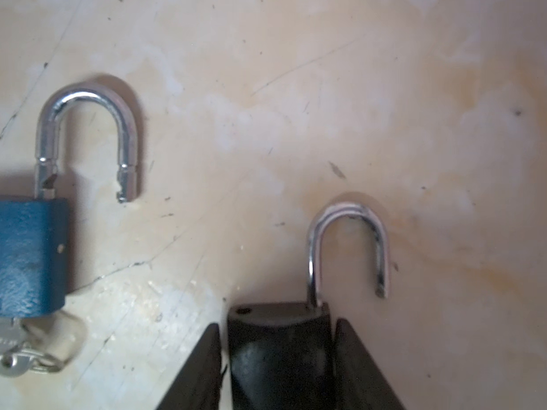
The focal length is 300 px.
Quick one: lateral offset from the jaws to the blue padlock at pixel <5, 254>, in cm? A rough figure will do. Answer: left by 8 cm
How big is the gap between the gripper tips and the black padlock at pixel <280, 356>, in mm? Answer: 12 mm
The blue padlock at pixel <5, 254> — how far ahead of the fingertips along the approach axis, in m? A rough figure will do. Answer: 0.01 m
